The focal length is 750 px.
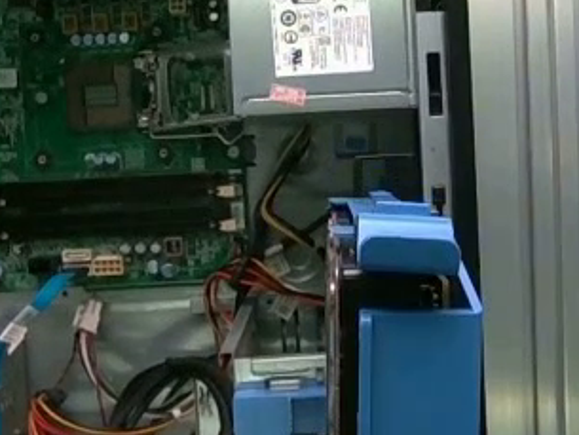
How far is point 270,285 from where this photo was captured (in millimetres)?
428

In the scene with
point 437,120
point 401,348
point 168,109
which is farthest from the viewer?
point 168,109

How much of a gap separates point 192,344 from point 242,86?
217mm

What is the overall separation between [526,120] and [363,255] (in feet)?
1.29

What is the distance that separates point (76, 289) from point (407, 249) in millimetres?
394

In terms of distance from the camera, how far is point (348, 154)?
1.548ft

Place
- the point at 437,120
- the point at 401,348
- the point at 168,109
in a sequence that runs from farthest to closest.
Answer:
1. the point at 168,109
2. the point at 437,120
3. the point at 401,348

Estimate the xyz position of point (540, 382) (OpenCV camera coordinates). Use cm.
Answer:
(16.6, 10.9, 49.3)

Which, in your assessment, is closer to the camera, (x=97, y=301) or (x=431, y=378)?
(x=431, y=378)

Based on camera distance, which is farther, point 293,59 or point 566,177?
point 566,177

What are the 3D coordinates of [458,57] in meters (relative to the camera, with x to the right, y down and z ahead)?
(0.070, -0.067, 0.307)

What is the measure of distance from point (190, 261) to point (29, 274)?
9.8 cm

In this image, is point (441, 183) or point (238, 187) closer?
point (441, 183)

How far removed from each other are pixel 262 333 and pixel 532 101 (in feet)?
0.74

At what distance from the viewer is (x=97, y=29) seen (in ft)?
1.50

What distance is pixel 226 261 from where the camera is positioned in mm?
469

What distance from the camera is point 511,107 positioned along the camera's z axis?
47.9 cm

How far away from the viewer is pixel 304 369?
1.058ft

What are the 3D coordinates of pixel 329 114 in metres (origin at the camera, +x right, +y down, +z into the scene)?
(0.018, -0.046, 0.331)

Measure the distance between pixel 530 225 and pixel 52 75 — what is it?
0.32 meters

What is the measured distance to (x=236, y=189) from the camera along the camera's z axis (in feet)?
1.51

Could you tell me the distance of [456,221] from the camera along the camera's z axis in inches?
12.35

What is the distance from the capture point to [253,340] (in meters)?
0.42
